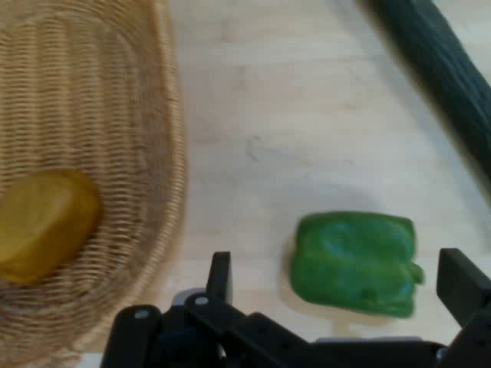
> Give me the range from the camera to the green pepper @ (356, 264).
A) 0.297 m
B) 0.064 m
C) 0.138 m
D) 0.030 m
A
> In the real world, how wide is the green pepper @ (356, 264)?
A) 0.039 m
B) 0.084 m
B
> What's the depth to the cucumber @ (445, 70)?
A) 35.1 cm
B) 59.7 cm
A
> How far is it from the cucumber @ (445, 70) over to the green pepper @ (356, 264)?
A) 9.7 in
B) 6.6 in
B
